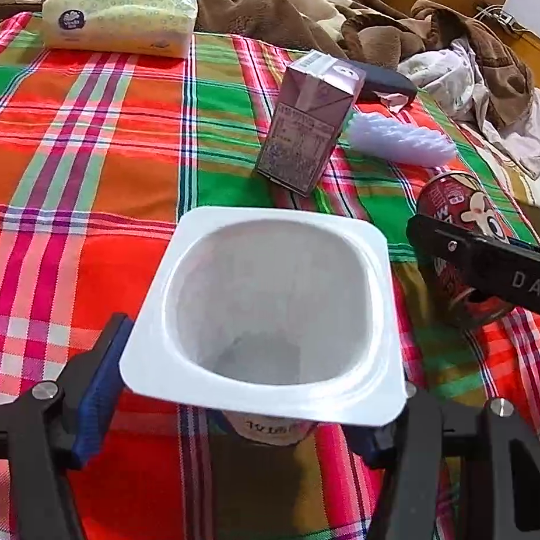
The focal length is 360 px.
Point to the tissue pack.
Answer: (123, 15)
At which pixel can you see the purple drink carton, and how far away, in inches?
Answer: (309, 121), 6.9 inches
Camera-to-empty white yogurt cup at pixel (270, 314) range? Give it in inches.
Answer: 4.1 inches.
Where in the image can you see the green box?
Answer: Not in frame.
